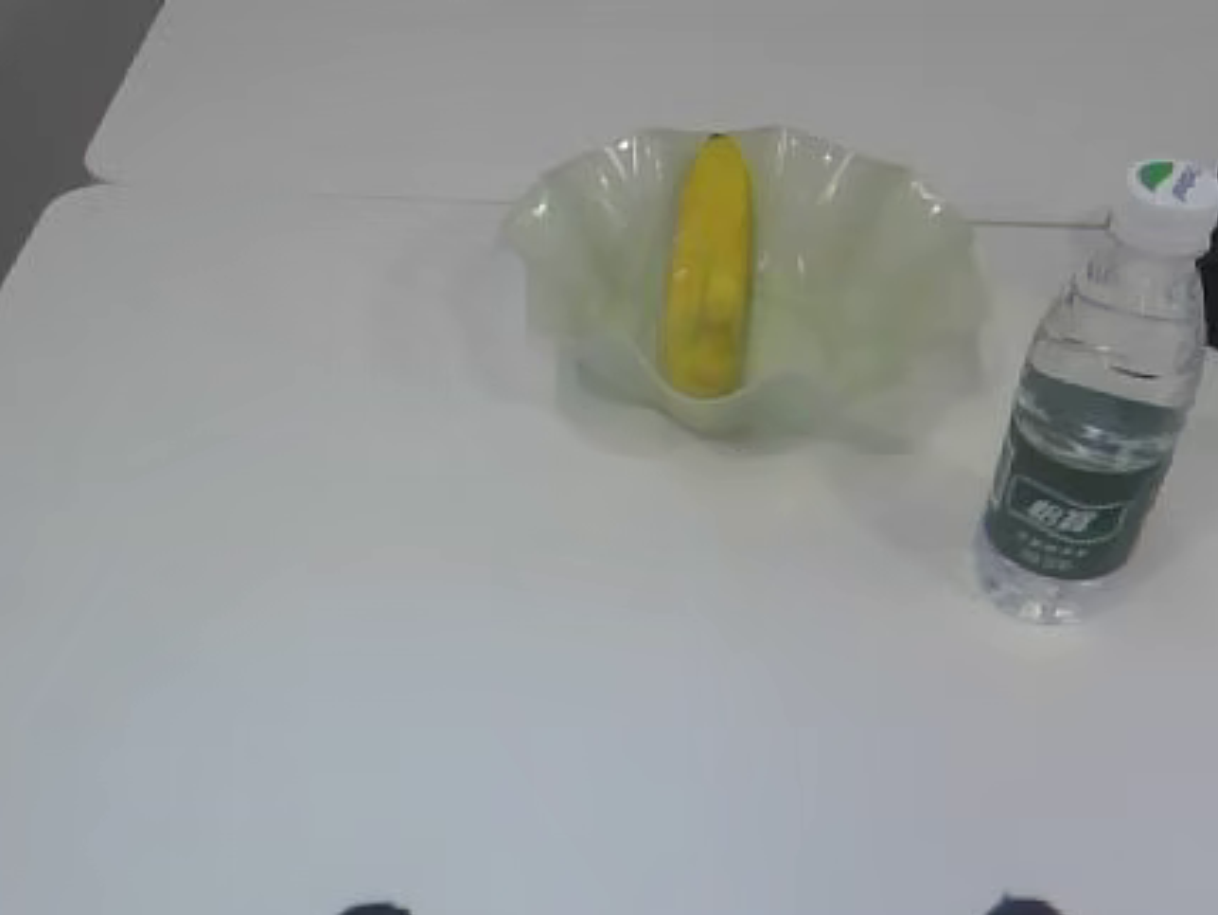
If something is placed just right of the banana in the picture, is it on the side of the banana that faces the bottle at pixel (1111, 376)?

Yes

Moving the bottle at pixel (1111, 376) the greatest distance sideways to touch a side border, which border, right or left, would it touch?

Left

